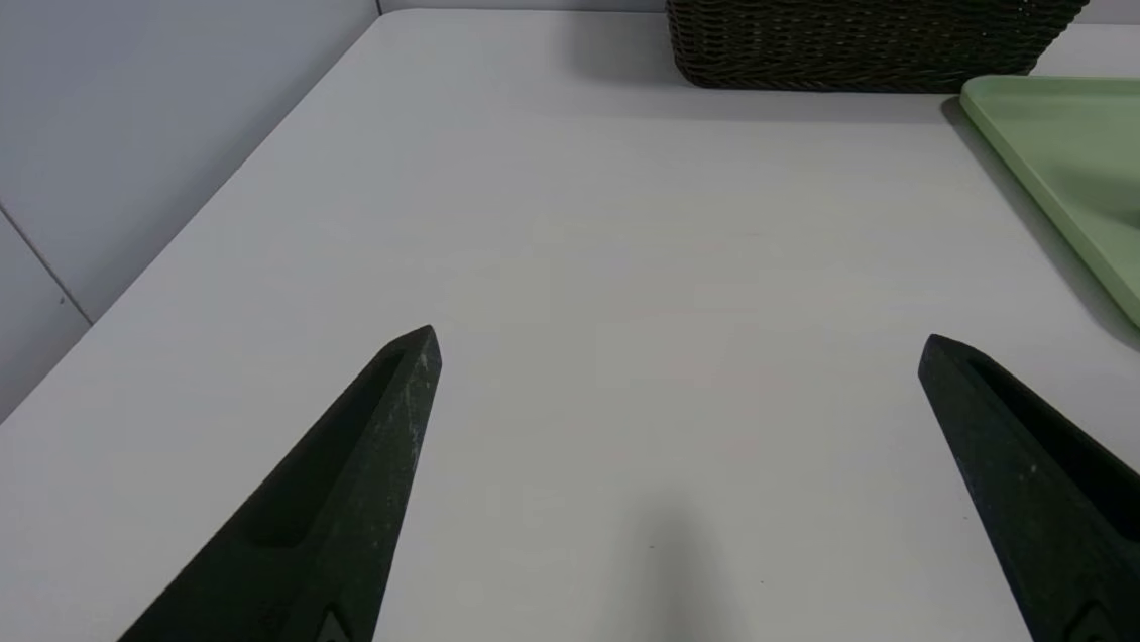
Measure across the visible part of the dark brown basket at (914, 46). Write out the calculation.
Real span ≈ 23.8 cm
Edges: (673, 46), (1046, 46)
Apparent span = 1046 - 673 = 373 px
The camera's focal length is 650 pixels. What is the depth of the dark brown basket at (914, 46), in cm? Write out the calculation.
Depth = focal length · real span / apparent span = 650 · 23.8 / 373 = 41.5 cm
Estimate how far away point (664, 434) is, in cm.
22.6
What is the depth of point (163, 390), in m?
0.240
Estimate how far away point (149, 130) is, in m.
0.307
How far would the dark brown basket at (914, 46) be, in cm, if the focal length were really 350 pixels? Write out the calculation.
Depth = focal length · real span / apparent span = 350 · 23.8 / 373 = 22.3 cm
